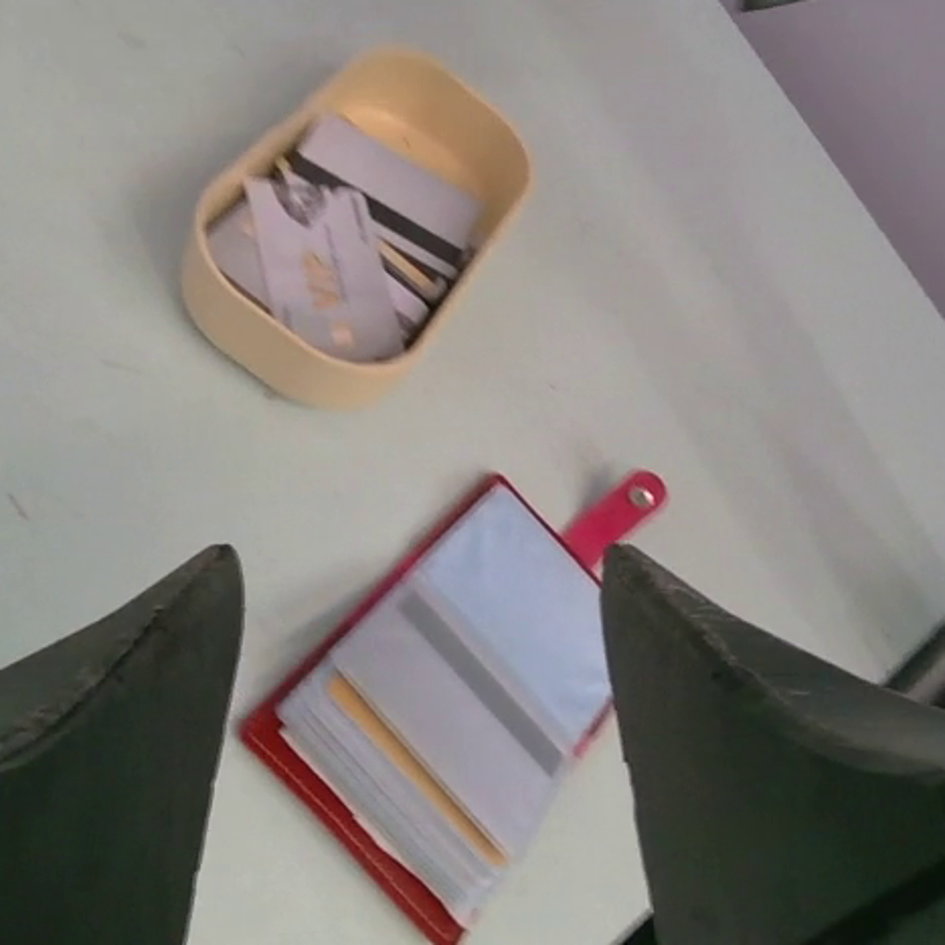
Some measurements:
**To push the pale VIP card located at 326,278 off the farther of the photo's left and right edges, which side of it do I poke, left or right?**
Left

**To centre the pale VIP card located at 326,278, which direction would be counterproductive to pan, right or left?**
Right

